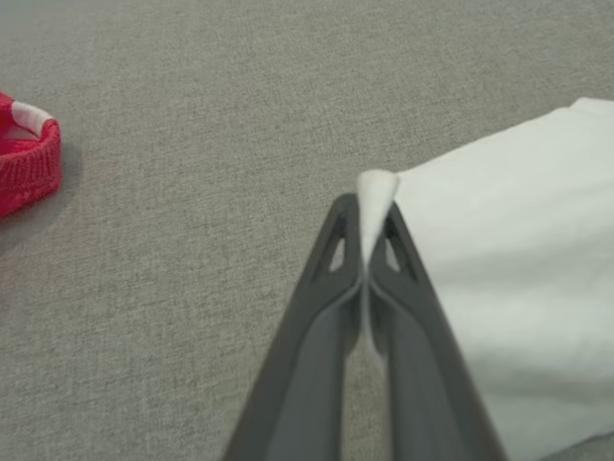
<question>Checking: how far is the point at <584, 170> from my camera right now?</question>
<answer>12.6 cm</answer>
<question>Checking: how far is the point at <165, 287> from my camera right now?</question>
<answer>18.8 cm</answer>
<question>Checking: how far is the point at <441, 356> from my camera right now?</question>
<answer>6.7 cm</answer>
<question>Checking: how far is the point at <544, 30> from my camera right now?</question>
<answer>24.0 cm</answer>
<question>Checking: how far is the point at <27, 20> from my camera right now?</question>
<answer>35.0 cm</answer>
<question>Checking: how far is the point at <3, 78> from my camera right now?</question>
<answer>29.6 cm</answer>
